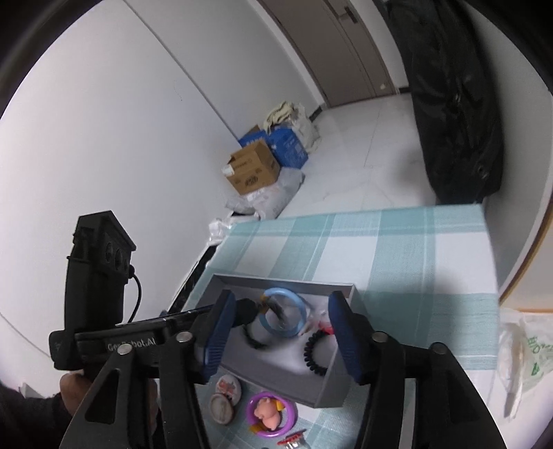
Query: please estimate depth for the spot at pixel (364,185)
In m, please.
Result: 0.979m, roughly.
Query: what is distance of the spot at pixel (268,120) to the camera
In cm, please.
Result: It's about 133.0cm away.
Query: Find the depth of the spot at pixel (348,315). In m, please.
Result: The camera is 0.093m from the spot at pixel (348,315).
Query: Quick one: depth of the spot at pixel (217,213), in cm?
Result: Around 124.5cm.
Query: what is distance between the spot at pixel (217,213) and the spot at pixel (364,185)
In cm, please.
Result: That's roughly 84.7cm.
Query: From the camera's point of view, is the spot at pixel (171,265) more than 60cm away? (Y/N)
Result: Y
